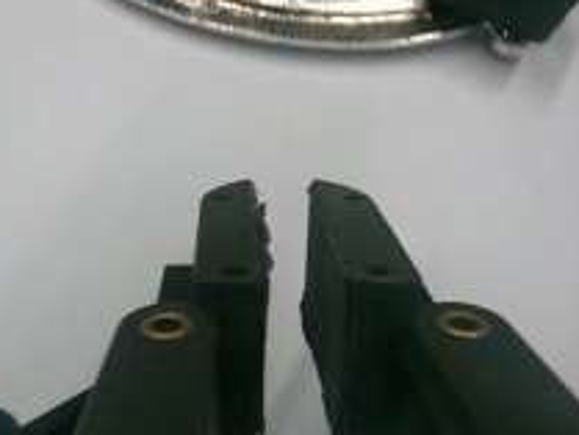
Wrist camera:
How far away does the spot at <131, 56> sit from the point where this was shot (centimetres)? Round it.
18 cm.
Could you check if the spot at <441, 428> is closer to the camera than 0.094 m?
Yes.
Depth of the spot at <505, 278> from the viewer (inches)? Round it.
6 in.
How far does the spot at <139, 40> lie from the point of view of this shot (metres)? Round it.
0.18 m.
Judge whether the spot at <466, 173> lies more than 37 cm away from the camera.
No.
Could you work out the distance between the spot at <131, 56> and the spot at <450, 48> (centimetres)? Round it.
9 cm.
